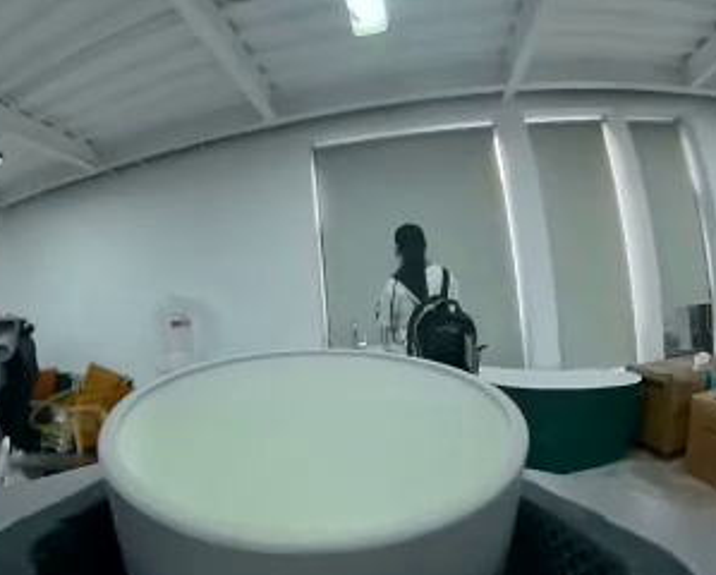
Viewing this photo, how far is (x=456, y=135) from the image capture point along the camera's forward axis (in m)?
3.65

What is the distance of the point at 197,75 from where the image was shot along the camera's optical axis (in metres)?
2.80

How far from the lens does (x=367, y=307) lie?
12.059 feet

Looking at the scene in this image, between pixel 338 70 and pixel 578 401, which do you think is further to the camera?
pixel 338 70

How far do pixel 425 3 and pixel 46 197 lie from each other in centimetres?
527.7

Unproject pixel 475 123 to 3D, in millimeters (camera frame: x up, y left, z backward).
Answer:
(1708, -1258, -3573)

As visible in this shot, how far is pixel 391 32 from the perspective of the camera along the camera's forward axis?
2662 millimetres

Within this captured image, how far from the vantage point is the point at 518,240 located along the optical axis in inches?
135.77

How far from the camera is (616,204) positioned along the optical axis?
11.136 feet

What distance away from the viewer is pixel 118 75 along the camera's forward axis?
250.5 cm

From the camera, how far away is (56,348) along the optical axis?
151.16 inches

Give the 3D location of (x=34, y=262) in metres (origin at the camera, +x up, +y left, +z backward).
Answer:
(0.347, 4.526, -3.923)

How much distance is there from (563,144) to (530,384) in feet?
8.32

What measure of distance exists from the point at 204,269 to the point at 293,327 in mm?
1182

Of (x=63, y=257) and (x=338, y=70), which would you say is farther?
(x=63, y=257)

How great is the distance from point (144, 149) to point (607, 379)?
16.707ft

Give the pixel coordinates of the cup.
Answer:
[322,547]

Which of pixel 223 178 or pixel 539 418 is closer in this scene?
pixel 539 418
